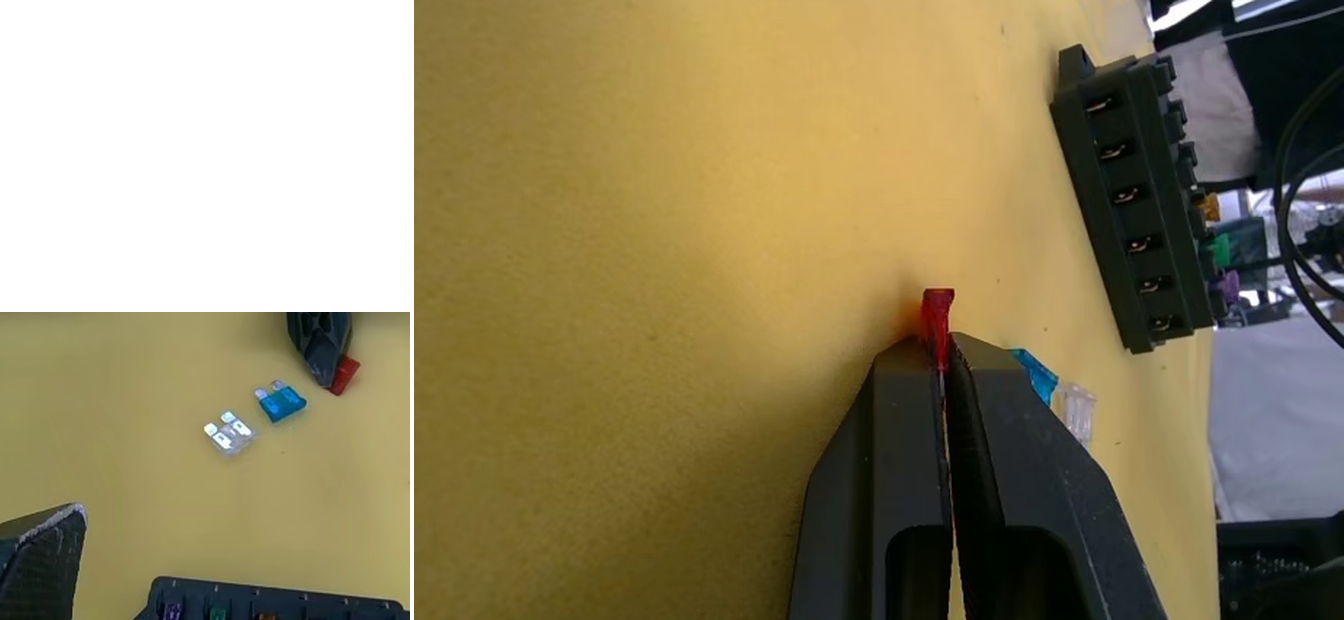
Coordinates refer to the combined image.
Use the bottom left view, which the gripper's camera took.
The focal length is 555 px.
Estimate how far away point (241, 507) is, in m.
0.225
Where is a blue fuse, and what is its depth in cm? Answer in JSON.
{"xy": [278, 400], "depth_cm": 24.7}
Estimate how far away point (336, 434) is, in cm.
24.8
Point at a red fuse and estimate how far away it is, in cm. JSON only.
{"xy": [342, 375], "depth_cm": 25.7}
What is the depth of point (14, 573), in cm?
7.0
